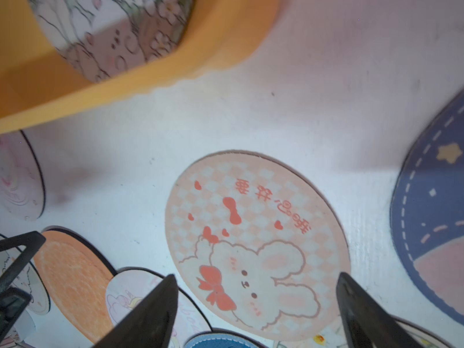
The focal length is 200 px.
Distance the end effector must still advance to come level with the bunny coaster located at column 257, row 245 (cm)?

7.2

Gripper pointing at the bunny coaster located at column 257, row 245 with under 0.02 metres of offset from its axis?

no

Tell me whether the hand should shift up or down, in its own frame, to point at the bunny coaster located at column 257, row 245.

down

